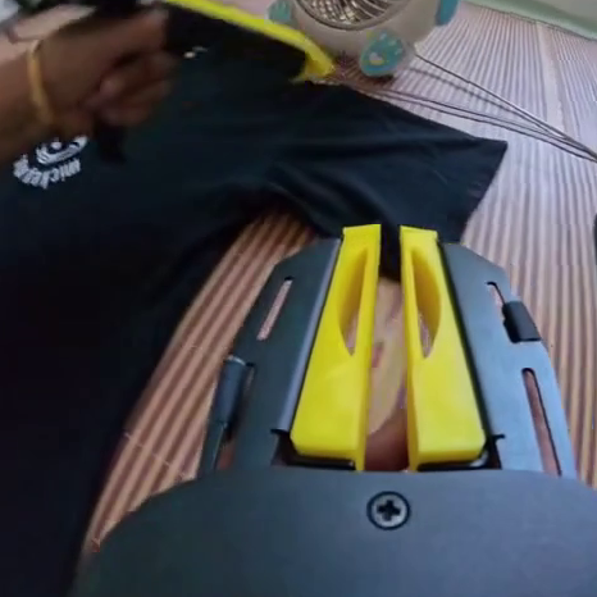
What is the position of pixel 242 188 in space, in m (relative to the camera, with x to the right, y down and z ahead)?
(-0.060, -0.110, 0.362)

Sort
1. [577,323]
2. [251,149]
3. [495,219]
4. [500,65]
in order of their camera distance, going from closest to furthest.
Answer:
[577,323] → [495,219] → [251,149] → [500,65]

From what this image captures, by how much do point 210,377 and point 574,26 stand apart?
1470 millimetres

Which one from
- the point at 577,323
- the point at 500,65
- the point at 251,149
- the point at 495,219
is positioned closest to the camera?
the point at 577,323

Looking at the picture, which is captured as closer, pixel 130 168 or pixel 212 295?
pixel 212 295

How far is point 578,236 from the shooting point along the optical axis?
311mm

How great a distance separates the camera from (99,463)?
0.253 m

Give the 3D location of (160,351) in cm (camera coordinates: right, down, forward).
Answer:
(-11.4, 4.6, 29.5)

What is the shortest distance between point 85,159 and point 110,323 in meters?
0.260

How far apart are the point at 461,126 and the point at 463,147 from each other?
0.070 meters

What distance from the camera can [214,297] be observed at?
318mm

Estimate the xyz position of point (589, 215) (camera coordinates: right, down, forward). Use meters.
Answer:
(0.342, -0.086, 0.324)

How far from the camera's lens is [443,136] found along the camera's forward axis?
39.6 cm

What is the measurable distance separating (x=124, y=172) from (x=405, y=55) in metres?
0.449

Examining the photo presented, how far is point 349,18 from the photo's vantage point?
0.470m

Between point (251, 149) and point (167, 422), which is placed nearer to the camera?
point (167, 422)

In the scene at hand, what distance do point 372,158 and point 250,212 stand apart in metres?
0.154

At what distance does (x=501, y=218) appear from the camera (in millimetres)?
332

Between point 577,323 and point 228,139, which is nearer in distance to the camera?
point 577,323

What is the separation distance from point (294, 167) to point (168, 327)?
0.693ft

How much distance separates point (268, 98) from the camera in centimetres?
45.1

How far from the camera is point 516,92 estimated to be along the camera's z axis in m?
0.478

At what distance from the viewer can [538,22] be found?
2.426 ft
